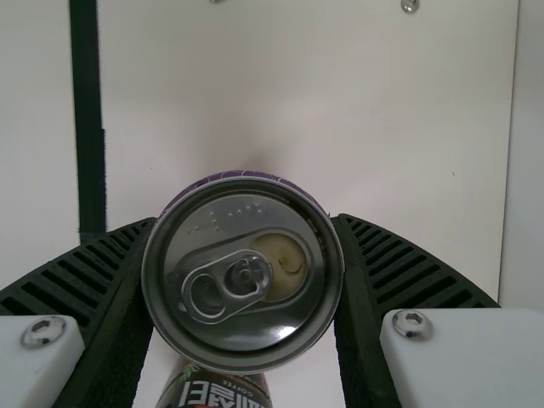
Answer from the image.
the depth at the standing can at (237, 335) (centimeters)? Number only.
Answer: 9.0
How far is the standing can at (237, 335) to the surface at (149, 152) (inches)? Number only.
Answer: 7.0
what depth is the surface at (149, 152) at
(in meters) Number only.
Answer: 0.233
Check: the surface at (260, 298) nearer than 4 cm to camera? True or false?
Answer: False.
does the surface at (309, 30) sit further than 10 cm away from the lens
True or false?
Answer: True.
